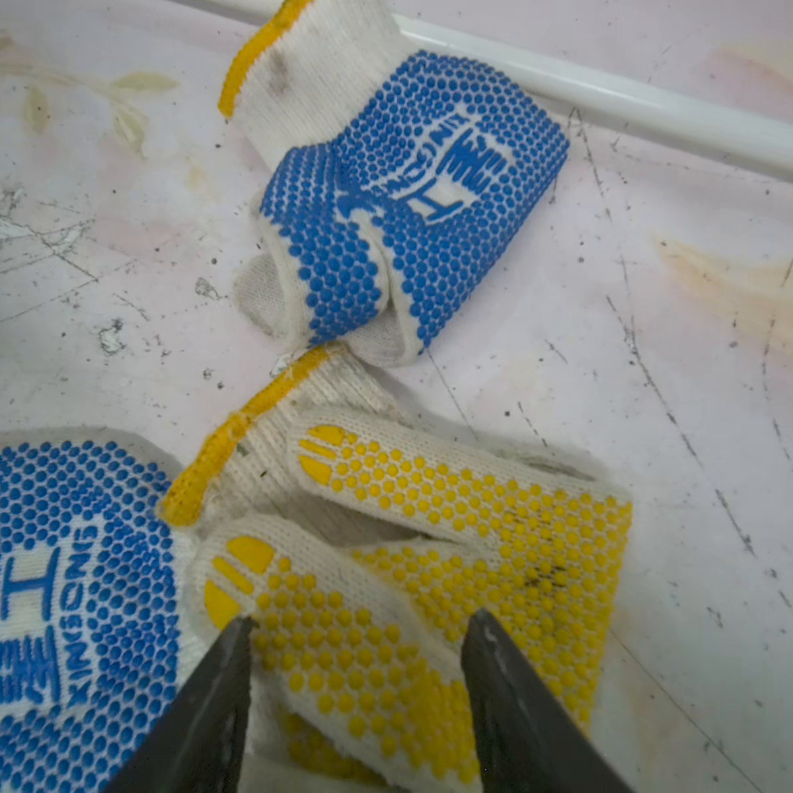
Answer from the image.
In the camera picture, the jaws need to travel toward the folded blue-dotted glove at (407, 205) by going up.
To bring the jaws onto the white floor rod at (756, 145) vertically in the wrist view, the gripper should travel 0.090 m up.
The crumpled yellow-dotted glove at (448, 522) sits 0.042 m from the gripper's fingertips.
The folded blue-dotted glove at (407, 205) appears at a camera distance of 0.149 m.
To line up with the folded blue-dotted glove at (407, 205), the gripper must shift right.
The side of the gripper that the white floor rod at (756, 145) is on is the right.
